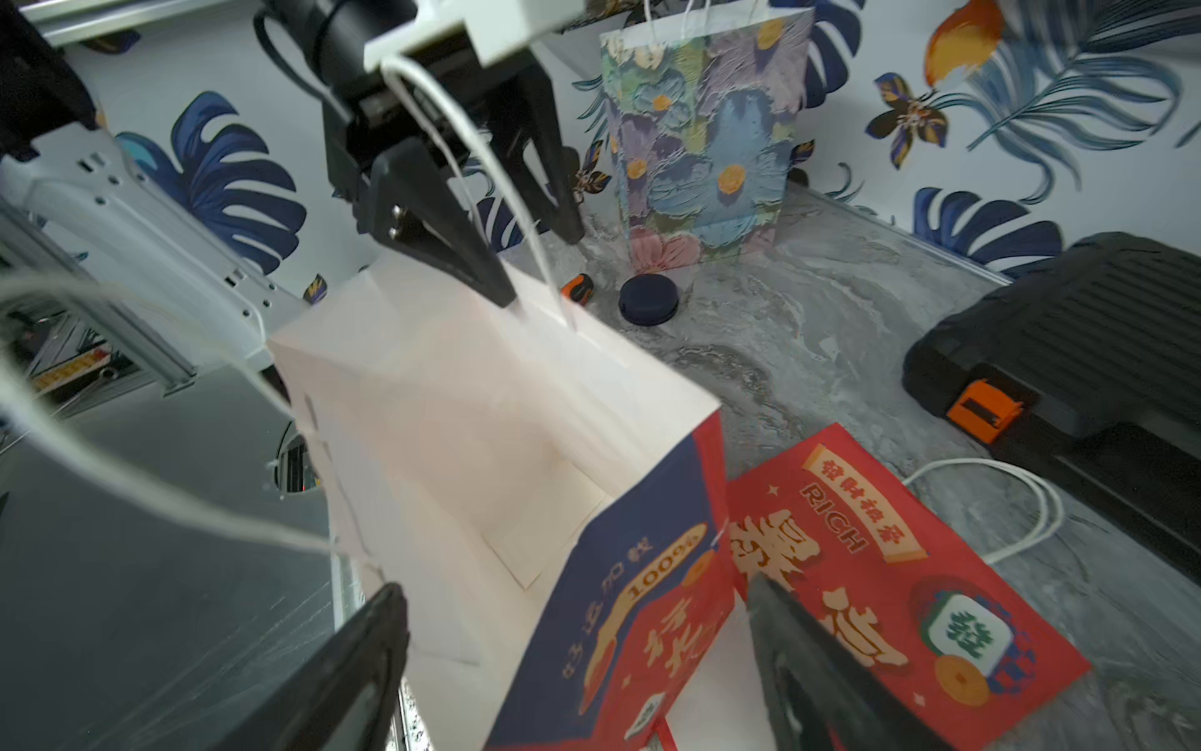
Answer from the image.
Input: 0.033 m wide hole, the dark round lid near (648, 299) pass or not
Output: No.
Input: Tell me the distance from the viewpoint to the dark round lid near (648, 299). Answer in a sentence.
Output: Measured from the camera, the dark round lid near (648, 299) is 0.568 m away.
